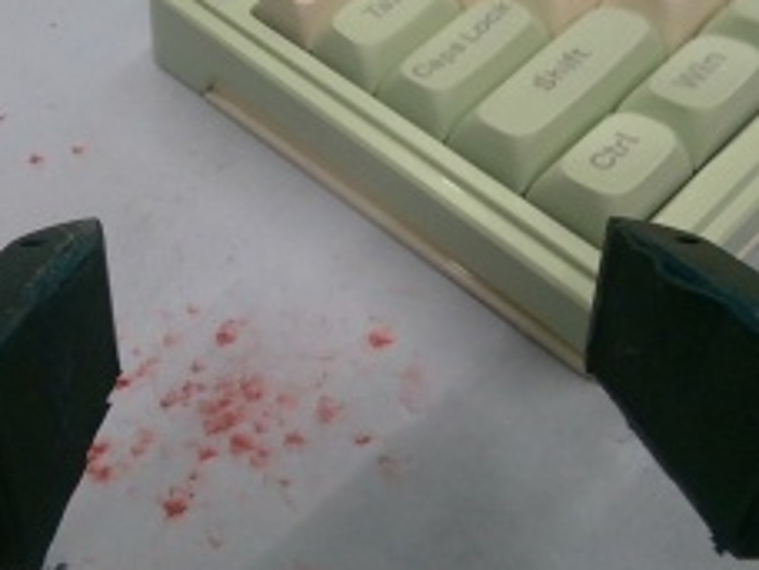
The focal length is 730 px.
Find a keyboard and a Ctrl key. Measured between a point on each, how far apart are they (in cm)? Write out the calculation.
Keyboard: at (530, 75), depth ≈ 13.1 cm
Ctrl key: at (624, 171), depth ≈ 11.7 cm
Gap in the image plane ≈ 2.3 cm
Depth gap = 13.1 - 11.7 = 1.4 cm
Total distance = √(gap in the image plane² + depth gap²) = √(2.3² + 1.4²) = 2.7 cm
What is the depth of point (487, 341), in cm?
13.9
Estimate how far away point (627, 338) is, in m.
0.098
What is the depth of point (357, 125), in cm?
14.2
